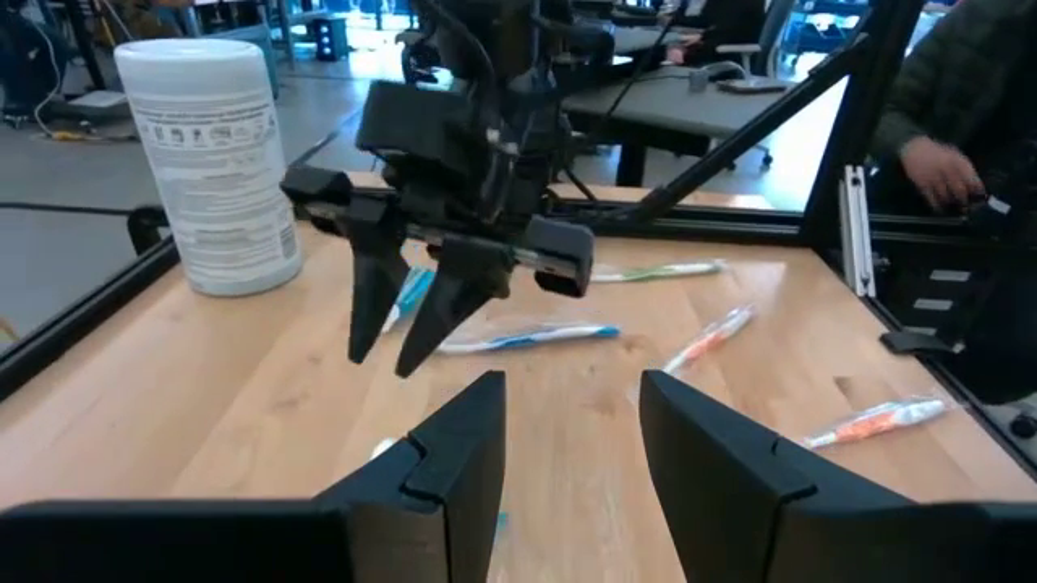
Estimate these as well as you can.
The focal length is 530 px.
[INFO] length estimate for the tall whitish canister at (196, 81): 21.9 centimeters
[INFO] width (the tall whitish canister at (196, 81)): 10.2 centimeters
